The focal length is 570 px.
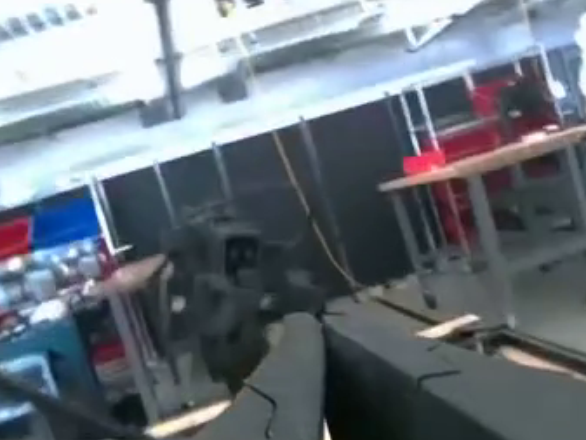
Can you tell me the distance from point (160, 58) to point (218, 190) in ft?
3.282

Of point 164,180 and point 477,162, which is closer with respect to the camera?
point 477,162

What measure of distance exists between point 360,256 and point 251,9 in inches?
72.53

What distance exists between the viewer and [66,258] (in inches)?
115.12

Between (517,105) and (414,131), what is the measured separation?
2.273 ft

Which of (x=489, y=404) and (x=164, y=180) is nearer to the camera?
(x=489, y=404)

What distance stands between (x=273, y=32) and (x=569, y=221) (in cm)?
229.4

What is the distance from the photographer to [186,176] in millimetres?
3816

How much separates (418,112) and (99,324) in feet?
8.477

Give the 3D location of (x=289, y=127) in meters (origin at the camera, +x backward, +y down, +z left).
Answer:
(-3.962, -0.639, 0.031)

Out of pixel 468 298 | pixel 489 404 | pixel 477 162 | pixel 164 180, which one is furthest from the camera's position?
pixel 164 180

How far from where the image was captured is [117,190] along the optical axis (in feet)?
12.276

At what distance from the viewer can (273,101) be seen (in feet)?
13.271

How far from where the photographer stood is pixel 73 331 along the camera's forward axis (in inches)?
103.57

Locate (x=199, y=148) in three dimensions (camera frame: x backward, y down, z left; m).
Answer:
(-3.916, -0.493, 0.658)

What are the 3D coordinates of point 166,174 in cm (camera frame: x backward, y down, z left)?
(-380.0, -30.4, 86.4)

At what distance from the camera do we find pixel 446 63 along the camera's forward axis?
4201 millimetres

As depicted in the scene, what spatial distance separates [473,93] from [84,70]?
106.98 inches

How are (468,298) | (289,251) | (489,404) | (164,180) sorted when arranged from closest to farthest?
(489,404) → (289,251) → (468,298) → (164,180)

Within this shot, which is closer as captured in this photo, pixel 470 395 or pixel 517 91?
pixel 470 395

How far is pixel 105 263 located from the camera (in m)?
3.061

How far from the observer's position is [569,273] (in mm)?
3573

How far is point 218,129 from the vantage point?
13.050 feet
